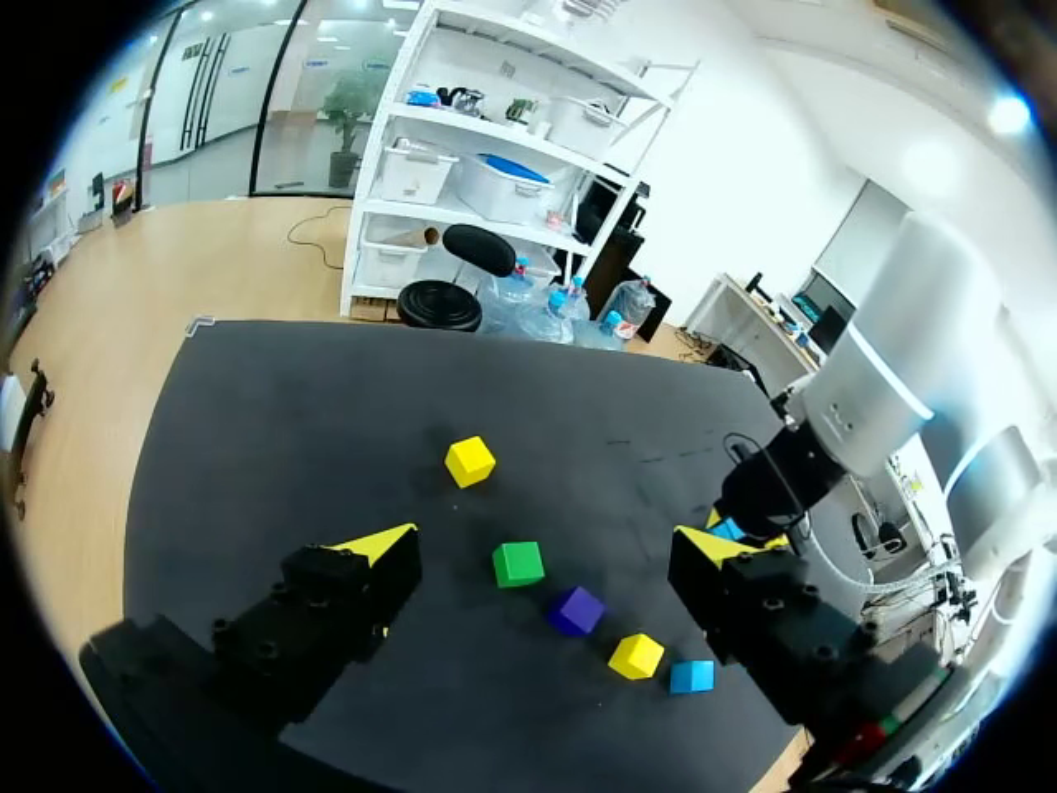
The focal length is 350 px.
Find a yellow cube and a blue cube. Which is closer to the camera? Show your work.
Yellow cube: pixel (471, 460), depth ~ 29.0 cm
Blue cube: pixel (694, 676), depth ~ 21.4 cm
Depths: 21.4 < 29.0
Closer: blue cube
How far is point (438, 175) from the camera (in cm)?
110.8
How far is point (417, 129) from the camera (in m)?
1.186
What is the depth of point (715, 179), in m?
1.764
